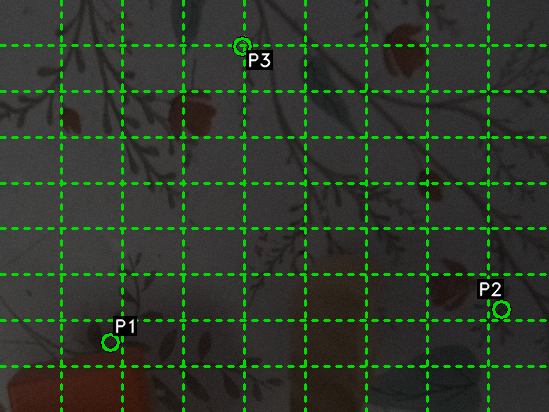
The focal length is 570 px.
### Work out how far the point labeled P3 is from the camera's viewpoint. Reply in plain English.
The z-distance from the camera to the point labeled P3 is 14.8 centimeters.

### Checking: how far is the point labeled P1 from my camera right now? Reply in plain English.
From where the picture was taken, the point labeled P1 is about 14.3 centimeters away.

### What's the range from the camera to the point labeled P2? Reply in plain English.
The point labeled P2 is at a depth of 16.0 centimeters.

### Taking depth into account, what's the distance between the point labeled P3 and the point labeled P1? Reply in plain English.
The distance of the point labeled P3 from the point labeled P1 is about 7.8 centimeters.

